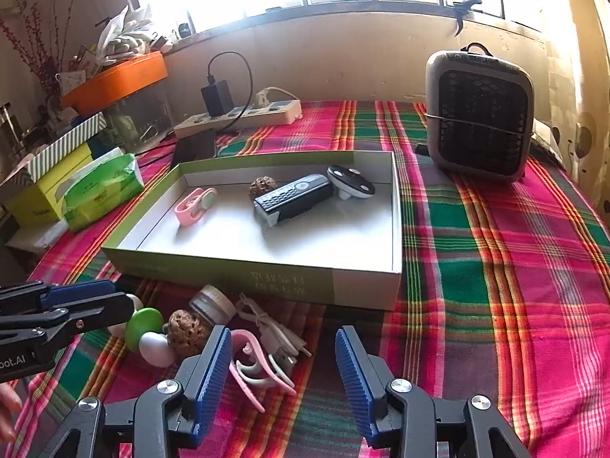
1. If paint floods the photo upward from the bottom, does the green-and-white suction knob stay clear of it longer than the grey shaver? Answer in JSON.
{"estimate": "no"}
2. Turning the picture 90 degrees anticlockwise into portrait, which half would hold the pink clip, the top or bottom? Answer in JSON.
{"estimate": "bottom"}
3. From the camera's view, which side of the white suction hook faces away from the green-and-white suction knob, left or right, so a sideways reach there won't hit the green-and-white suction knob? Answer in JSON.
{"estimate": "right"}
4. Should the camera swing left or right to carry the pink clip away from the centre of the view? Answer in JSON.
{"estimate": "right"}
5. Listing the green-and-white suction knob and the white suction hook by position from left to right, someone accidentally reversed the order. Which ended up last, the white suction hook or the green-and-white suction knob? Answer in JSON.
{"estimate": "the green-and-white suction knob"}
